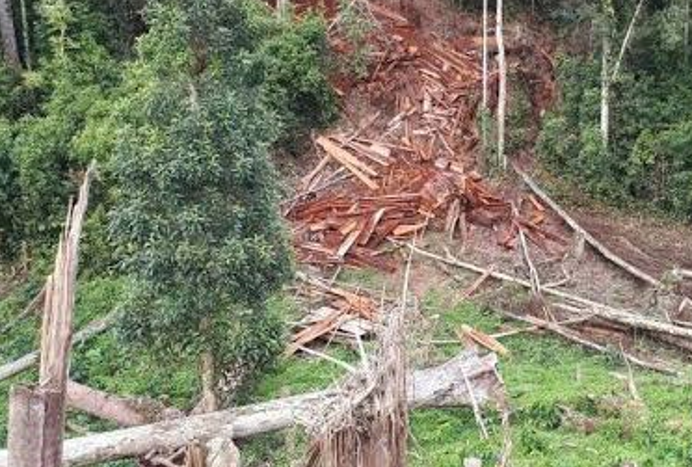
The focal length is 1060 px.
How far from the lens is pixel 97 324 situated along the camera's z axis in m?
18.6

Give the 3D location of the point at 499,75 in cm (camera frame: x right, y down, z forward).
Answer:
(350, -361, 2426)

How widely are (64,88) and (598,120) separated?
1203 cm

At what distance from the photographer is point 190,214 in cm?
1378

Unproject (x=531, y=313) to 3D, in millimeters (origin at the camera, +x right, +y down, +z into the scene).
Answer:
(3232, 1396, 18466)

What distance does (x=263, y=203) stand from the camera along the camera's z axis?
14.4 m

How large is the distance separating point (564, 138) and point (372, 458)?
1918 centimetres

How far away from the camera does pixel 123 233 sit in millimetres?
14219

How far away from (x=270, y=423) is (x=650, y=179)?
42.6 ft

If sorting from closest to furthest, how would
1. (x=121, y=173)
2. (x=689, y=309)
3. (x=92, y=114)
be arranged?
(x=121, y=173), (x=689, y=309), (x=92, y=114)

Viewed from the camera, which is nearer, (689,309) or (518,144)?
(689,309)

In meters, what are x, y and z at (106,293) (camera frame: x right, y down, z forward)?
(-4.43, 1.11, 19.90)

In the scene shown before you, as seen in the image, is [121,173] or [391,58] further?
[391,58]

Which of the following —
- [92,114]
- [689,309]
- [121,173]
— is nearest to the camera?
[121,173]

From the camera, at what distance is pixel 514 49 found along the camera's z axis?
1009 inches

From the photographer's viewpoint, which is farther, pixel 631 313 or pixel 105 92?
pixel 105 92

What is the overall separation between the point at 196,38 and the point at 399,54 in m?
12.0

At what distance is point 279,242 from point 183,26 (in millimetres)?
3112

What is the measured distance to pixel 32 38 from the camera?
89.4 ft

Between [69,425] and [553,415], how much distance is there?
7133 mm

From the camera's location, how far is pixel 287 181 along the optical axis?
22.8m

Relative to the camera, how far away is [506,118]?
79.2ft

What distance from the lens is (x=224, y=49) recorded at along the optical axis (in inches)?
554
